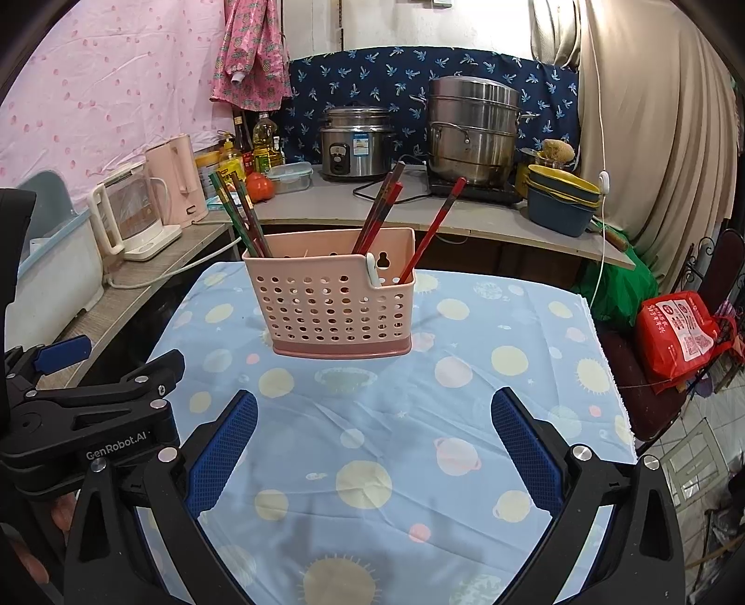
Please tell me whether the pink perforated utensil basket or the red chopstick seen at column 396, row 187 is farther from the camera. pink perforated utensil basket
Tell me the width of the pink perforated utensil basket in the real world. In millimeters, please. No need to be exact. 179
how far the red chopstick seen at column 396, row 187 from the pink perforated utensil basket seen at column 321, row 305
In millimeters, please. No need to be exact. 151
